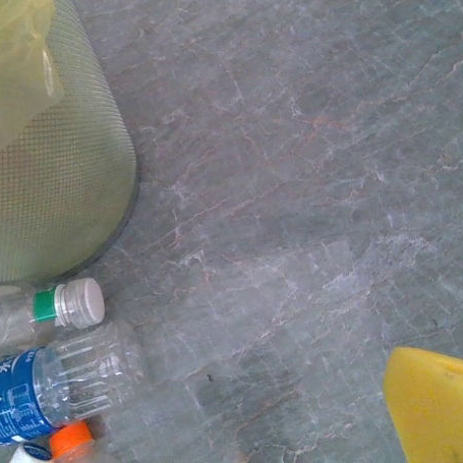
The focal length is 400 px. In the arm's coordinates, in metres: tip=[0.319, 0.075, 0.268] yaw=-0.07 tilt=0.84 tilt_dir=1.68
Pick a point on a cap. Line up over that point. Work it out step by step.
Cap: at (74, 435)
Spot straight below the gripper: (246, 367)
Gap right in the picture ≈ -0.132 m
Gap up in the picture ≈ -0.049 m
Picture right, in the arm's axes = (cos(yaw), sin(yaw)) = (cos(-0.07), sin(-0.07)) = (0.998, -0.070)
Picture up, in the arm's axes = (-sin(yaw), cos(yaw)) = (0.070, 0.998)
Move = gap right · picture right + gap up · picture up = -0.132 · (0.998, -0.070) + (-0.049) · (0.070, 0.998) = (-0.135, -0.040) m
New position = tip + move = (0.319, 0.075) + (-0.135, -0.040) = (0.184, 0.035) m
Length of the move = √((-0.135)² + (-0.040)²) = 0.141 m
Lined up to begin with (within 0.02 m)? 0.141 ≥ 0.02, so no
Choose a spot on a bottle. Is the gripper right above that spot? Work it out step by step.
Bottle: at (9, 315)
Spot straight below the gripper: (246, 367)
Gap right in the picture ≈ -0.189 m
Gap up in the picture ≈ 0.039 m
Picture right, in the arm's axes = (cos(yaw), sin(yaw)) = (cos(-0.07), sin(-0.07)) = (0.998, -0.070)
Picture up, in the arm's axes = (-sin(yaw), cos(yaw)) = (0.070, 0.998)
Move = gap right · picture right + gap up · picture up = -0.189 · (0.998, -0.070) + 0.039 · (0.070, 0.998) = (-0.186, 0.052) m
New position = tip + move = (0.319, 0.075) + (-0.186, 0.052) = (0.133, 0.127) m
Length of the move = √((-0.186)² + 0.052²) = 0.193 m
Lined up (within 0.02 m)? 0.193 ≥ 0.02, so no
